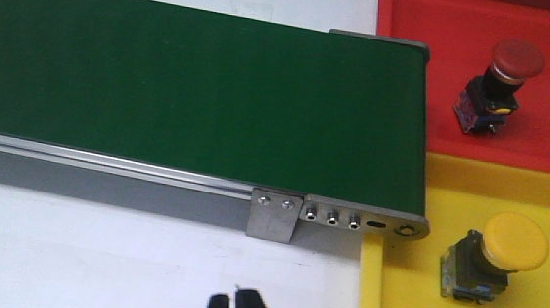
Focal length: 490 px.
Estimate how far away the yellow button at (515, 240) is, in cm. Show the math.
Physical size ≈ 3.7 cm
Endpoints: (515, 213), (515, 271)
Apparent size = 271 - 213 = 58 px
Depth = focal length × physical size / apparent size = 490 × 3.7 / 58 = 31.3 cm
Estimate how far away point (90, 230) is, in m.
0.369
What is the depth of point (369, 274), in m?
0.330
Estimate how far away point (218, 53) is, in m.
0.368
